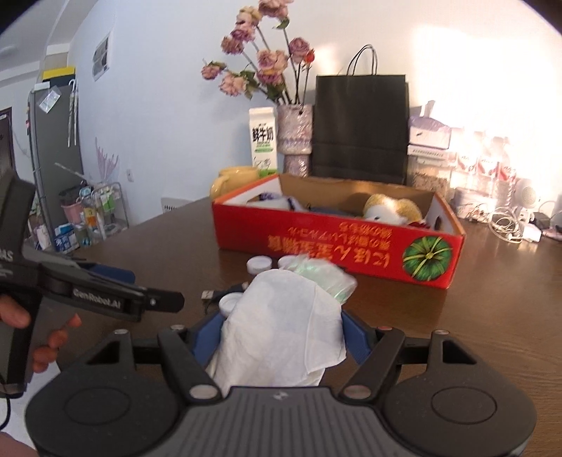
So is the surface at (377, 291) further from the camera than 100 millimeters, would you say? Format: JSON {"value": true}
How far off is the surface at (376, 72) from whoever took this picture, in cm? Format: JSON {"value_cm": 57.9}
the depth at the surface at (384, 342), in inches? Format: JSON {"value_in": 3.2}
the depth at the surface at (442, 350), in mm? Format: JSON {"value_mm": 76}
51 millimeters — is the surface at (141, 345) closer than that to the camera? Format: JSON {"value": false}
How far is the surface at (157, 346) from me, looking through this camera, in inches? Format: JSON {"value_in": 3.3}
